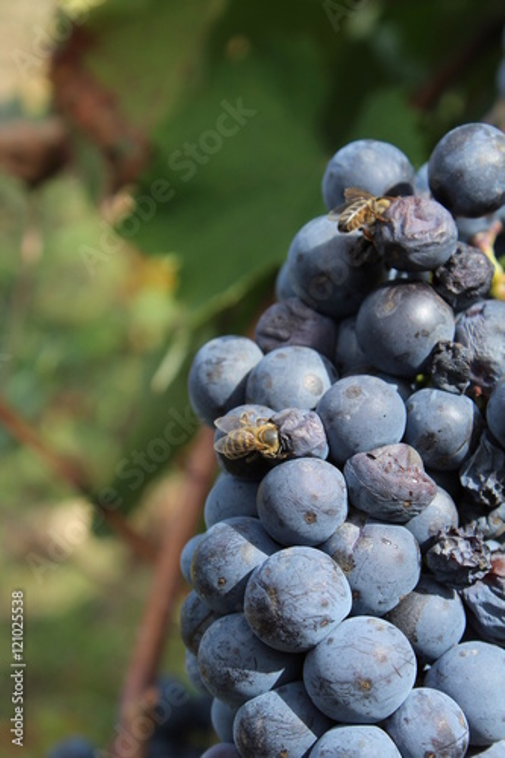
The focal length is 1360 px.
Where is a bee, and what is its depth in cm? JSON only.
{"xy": [247, 437], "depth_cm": 22.0}
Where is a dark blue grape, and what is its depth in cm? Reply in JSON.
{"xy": [360, 670], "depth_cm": 21.0}
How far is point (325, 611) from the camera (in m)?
0.212
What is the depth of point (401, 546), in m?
0.219
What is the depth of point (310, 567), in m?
0.213
